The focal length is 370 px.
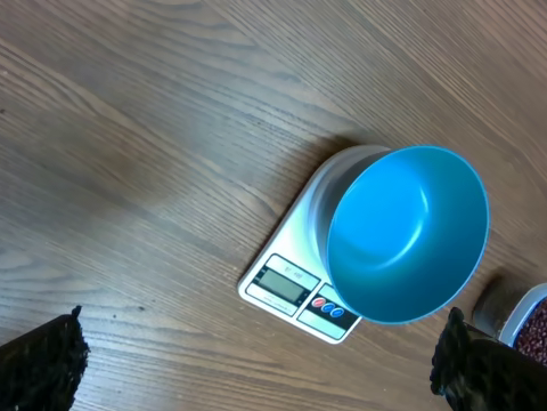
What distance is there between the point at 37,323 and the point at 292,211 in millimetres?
273

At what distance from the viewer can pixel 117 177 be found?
13.54 inches

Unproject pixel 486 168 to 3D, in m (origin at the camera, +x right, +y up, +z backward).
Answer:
(0.268, 0.047, -0.469)

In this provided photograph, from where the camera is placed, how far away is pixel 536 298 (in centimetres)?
44.2

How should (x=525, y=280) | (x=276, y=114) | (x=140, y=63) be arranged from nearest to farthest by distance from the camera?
(x=140, y=63), (x=276, y=114), (x=525, y=280)

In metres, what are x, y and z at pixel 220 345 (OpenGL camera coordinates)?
(-0.060, -0.157, -0.415)

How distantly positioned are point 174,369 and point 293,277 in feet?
0.545

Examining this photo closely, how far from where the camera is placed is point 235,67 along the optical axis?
35.3cm

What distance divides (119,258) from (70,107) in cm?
14.6

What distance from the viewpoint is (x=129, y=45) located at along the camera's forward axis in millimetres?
322

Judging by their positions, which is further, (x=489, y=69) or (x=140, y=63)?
(x=489, y=69)

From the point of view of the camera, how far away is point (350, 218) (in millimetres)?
387

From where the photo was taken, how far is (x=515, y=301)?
17.91 inches

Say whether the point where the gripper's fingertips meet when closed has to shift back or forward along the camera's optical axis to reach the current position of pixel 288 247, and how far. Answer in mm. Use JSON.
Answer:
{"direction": "forward", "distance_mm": 294}

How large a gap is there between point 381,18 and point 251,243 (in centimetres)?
27.2

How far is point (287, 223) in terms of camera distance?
15.09 inches

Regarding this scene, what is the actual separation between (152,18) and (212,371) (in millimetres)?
369

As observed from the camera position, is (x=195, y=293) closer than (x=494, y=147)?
Yes

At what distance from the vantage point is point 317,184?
38.0cm

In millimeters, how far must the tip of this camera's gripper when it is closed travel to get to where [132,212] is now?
293

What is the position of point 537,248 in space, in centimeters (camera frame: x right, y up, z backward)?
(37.4, -6.1, -52.7)

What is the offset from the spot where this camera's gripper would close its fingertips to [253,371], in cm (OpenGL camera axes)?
(-2.1, -16.2, -34.0)

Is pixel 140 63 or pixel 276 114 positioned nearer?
pixel 140 63

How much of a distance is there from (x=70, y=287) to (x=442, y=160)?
370mm

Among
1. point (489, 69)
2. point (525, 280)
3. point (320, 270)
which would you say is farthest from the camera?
point (525, 280)

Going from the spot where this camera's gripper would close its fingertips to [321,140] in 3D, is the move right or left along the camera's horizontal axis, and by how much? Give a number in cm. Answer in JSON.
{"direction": "right", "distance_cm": 5.4}

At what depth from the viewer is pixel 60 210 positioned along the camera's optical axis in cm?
33.6
